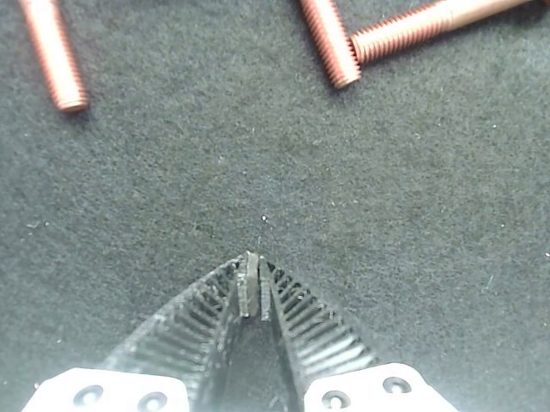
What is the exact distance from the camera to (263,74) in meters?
0.128

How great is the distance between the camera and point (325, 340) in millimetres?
91

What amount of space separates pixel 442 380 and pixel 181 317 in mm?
95

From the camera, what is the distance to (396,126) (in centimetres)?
13.1

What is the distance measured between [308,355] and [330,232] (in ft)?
0.172

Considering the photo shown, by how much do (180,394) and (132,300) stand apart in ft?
0.213

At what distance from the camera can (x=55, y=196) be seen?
0.416ft

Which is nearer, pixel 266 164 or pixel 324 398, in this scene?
pixel 324 398

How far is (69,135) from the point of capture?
0.412 ft

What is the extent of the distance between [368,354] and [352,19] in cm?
10.3

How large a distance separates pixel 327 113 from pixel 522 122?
67mm

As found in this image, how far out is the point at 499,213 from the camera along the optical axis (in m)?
0.134

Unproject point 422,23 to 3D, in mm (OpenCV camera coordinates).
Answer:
(48, -56, 125)

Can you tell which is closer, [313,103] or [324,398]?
[324,398]

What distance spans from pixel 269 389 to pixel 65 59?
0.124 metres

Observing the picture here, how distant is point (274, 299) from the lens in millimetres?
105

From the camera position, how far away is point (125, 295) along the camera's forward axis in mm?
130

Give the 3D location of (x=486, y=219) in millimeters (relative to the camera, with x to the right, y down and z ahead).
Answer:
(74, 7, 134)

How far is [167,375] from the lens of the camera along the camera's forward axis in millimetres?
81

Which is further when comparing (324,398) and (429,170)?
(429,170)

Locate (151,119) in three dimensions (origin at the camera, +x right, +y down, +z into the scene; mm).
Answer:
(-38, -26, 127)
